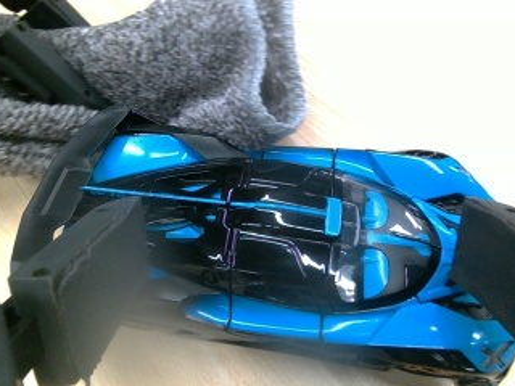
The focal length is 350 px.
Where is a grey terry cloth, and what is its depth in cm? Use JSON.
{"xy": [192, 61], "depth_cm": 11.9}
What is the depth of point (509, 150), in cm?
14.5
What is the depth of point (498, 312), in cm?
7.2
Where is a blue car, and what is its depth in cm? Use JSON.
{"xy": [303, 235], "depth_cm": 9.4}
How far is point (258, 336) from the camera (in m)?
0.095
